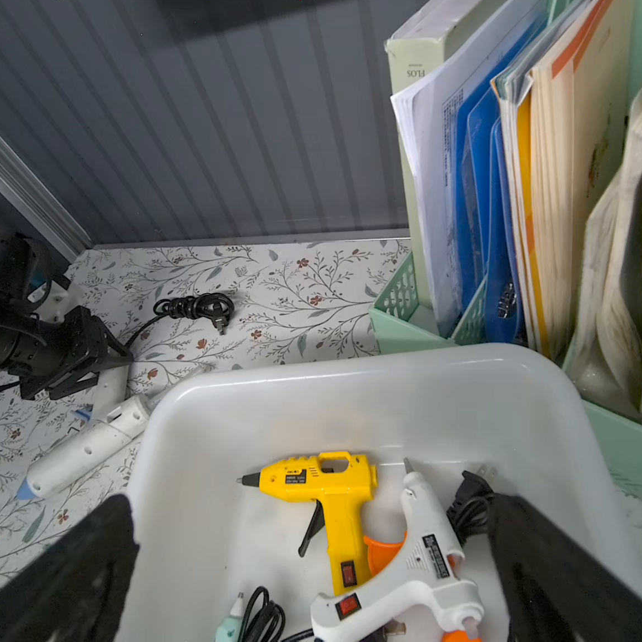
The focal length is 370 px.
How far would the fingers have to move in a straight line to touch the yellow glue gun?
About 26.2 centimetres
